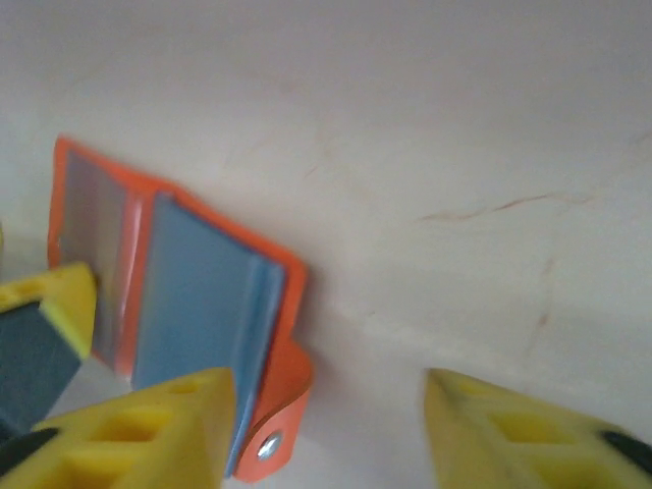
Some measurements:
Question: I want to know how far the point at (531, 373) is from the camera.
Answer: It's roughly 118 millimetres from the lens.

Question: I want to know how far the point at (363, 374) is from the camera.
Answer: It's roughly 143 millimetres from the lens.

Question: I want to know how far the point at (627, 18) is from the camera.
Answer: It's roughly 92 millimetres from the lens.

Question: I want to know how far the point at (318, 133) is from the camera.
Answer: It's roughly 131 millimetres from the lens.

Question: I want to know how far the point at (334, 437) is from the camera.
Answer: It's roughly 155 millimetres from the lens.

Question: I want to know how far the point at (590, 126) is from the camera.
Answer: It's roughly 99 millimetres from the lens.

